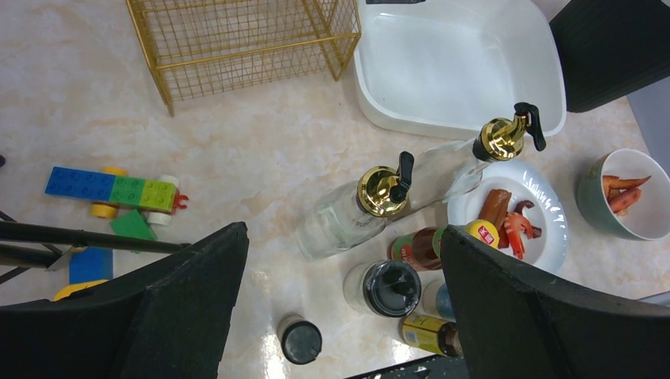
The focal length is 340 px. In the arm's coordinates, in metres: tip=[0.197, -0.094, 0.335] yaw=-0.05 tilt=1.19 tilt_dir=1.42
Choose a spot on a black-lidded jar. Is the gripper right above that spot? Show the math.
Black-lidded jar: pixel (299, 333)
Spot straight below the gripper: (282, 276)
Offset right in the picture ≈ 0.012 m
Offset up in the picture ≈ -0.061 m
Picture right, in the arm's axes = (cos(yaw), sin(yaw)) = (cos(-0.05), sin(-0.05)) = (0.999, -0.050)
Picture up, in the arm's axes = (-sin(yaw), cos(yaw)) = (0.050, 0.999)
Move = offset right × picture right + offset up × picture up = 0.012 × (0.999, -0.050) + (-0.061) × (0.050, 0.999) = (0.009, -0.062) m
New position = tip + move = (0.197, -0.094) + (0.009, -0.062) = (0.206, -0.156) m
Length of the move = √(0.009² + (-0.062)²) = 0.063 m
Lined up (within 0.02 m)? 0.063 ≥ 0.02, so no
